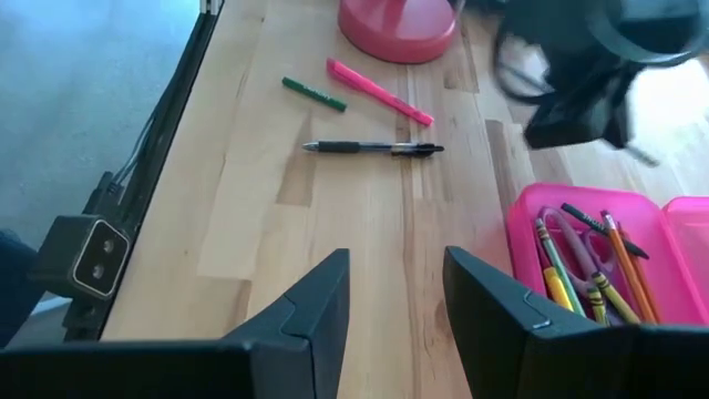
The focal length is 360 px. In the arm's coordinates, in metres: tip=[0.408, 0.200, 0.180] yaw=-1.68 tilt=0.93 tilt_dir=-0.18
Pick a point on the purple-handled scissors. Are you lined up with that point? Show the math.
Purple-handled scissors: at (582, 249)
Going straight down, the gripper lands at: (352, 361)
Offset right in the image ~ 0.205 m
Offset up in the image ~ 0.094 m
Image right, in the arm's axes = (cos(yaw), sin(yaw)) = (cos(-1.68), sin(-1.68)) = (-0.109, -0.994)
Image up, in the arm's axes = (-sin(yaw), cos(yaw)) = (0.994, -0.109)
Move = offset right * image right + offset up * image up = 0.205 * (-0.109, -0.994) + 0.094 * (0.994, -0.109) = (0.071, -0.214) m
Goal = tip + move = (0.408, 0.200) + (0.071, -0.214) = (0.479, -0.014) m
Length of the move = sqrt(0.071**2 + (-0.214)**2) = 0.225 m
Lined up (within 0.02 m)? 0.225 >= 0.02, so no
